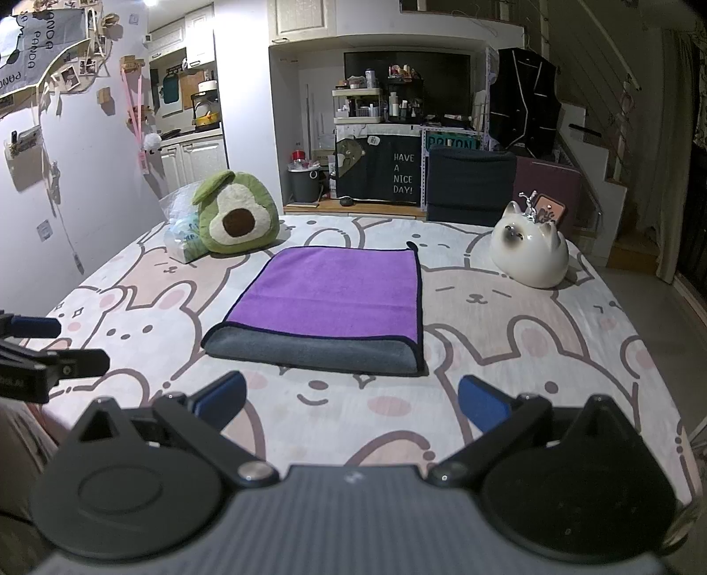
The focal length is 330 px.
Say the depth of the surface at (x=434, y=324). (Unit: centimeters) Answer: Around 46.9 centimeters.
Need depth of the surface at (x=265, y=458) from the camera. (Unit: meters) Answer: I'd say 0.303 meters.
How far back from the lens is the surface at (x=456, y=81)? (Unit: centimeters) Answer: I'd estimate 197.0 centimeters.
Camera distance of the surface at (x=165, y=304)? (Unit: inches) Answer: Looks like 21.0 inches.
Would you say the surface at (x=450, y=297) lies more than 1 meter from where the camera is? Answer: No
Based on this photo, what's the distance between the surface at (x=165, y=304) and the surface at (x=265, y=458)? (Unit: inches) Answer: Estimated: 14.8 inches.
